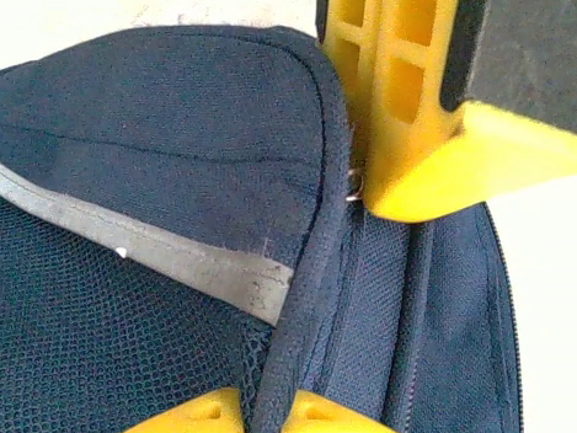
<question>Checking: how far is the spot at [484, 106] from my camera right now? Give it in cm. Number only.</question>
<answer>7.3</answer>
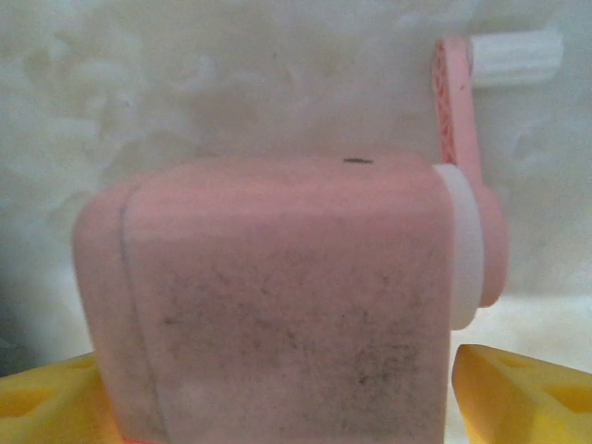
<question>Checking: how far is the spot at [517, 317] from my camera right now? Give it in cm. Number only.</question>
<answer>11.0</answer>
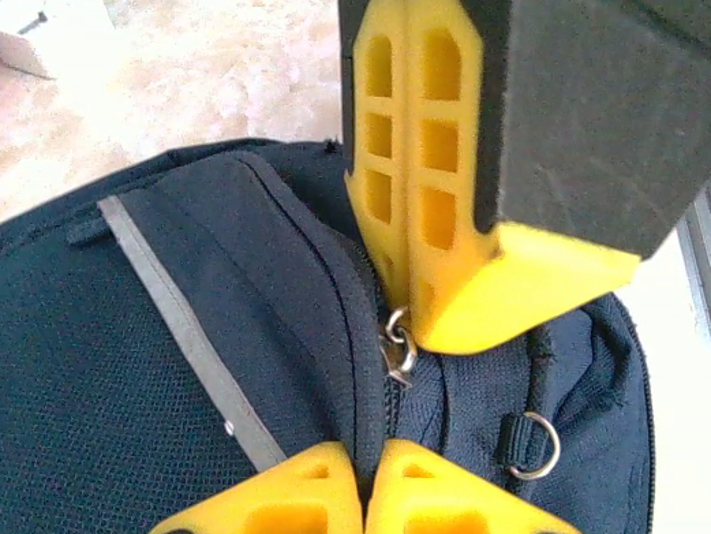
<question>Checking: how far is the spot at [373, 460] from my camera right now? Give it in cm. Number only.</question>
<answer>8.3</answer>
